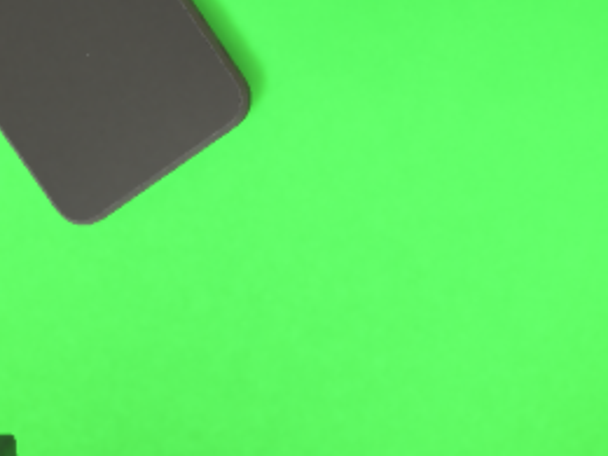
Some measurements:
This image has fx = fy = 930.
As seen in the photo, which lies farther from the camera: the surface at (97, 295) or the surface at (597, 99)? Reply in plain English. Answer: The surface at (97, 295) is further away.
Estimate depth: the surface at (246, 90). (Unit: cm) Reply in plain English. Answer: Approximately 27.8 centimetres.
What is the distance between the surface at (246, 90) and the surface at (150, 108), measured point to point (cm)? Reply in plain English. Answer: Looks like 3.0 centimetres.
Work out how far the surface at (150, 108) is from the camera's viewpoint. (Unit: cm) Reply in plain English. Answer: About 28.2 centimetres.
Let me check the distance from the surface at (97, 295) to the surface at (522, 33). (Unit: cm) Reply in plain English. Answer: Straight line: 15.9 centimetres.
